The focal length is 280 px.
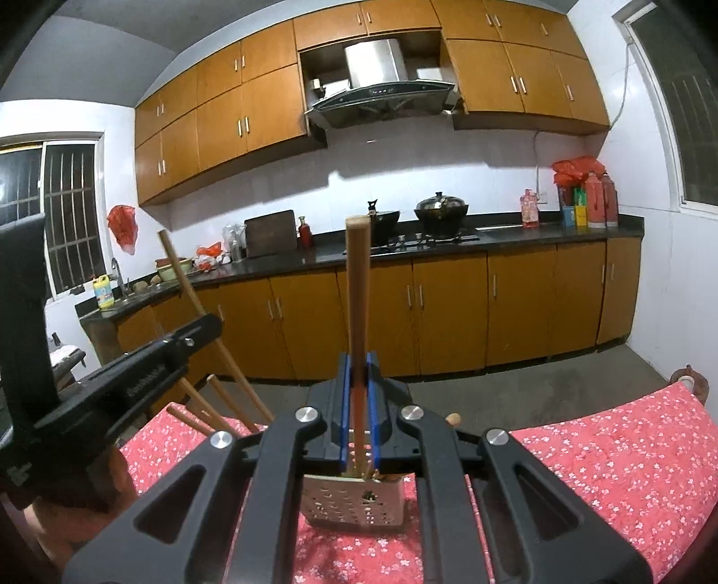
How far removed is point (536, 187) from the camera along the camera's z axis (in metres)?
1.551

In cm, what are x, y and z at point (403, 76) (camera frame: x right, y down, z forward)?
(26.4, -126.9, 123.4)

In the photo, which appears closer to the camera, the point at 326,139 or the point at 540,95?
the point at 540,95

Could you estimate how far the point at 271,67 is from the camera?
49.16 inches

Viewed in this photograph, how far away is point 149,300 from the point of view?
1.347 meters

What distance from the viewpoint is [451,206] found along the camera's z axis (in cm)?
138.2

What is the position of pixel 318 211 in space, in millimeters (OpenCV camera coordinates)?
(-276, -569, 1871)

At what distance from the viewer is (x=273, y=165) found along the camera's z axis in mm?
1825

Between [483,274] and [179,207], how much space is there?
2.479 m

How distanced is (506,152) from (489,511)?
2057 mm

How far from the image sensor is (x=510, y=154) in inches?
59.91

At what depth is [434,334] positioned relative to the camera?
1.402 metres

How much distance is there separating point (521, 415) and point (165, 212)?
3.090m

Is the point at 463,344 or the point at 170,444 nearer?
the point at 170,444

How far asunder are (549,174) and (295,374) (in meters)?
2.237

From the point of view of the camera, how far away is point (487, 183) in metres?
1.620

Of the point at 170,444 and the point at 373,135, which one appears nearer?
the point at 170,444

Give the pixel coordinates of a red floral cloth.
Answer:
[606,449]
